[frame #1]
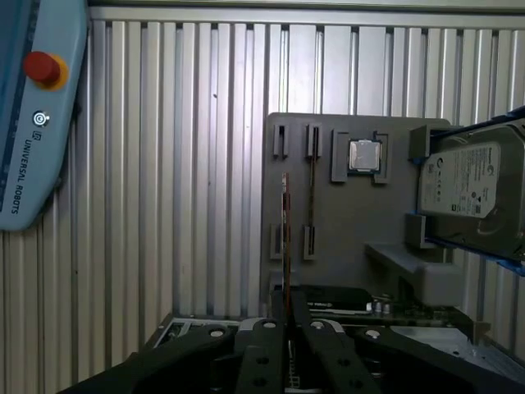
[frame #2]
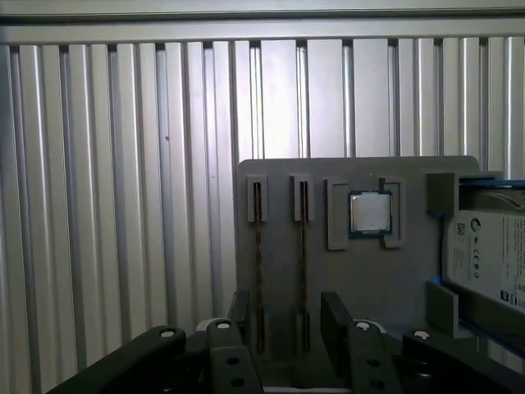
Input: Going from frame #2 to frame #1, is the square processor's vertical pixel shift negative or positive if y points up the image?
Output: positive
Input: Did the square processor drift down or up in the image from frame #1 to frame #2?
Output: down
